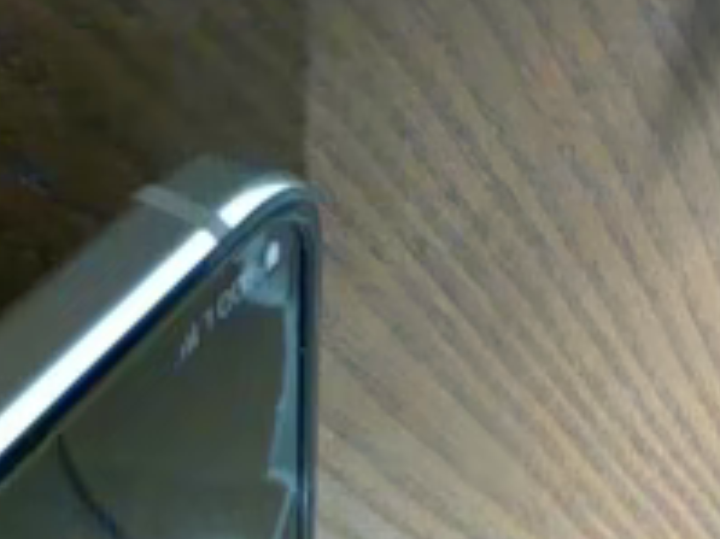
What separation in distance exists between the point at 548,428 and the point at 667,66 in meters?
0.05

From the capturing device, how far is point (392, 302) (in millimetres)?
118

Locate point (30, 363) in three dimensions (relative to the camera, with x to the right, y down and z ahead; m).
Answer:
(-0.023, 0.006, 0.080)

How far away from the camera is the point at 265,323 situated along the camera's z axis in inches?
3.93

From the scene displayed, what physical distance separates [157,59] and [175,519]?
38mm

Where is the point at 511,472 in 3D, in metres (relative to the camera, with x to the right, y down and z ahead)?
(0.019, 0.025, 0.148)

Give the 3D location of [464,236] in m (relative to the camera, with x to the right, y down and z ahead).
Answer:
(0.010, -0.003, 0.118)

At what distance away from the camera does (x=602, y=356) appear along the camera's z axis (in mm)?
145

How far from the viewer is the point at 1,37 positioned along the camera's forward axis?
0.259ft

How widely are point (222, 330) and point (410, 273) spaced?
0.03 meters

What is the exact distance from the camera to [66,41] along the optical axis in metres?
0.08

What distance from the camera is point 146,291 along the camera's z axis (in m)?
0.09

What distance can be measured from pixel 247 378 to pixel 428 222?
0.03 m

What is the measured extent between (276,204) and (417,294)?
27 mm

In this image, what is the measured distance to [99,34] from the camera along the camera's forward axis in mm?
83

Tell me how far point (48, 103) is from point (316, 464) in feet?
0.18

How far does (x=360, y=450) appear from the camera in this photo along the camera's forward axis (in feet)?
0.42

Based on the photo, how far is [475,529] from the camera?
0.495 feet
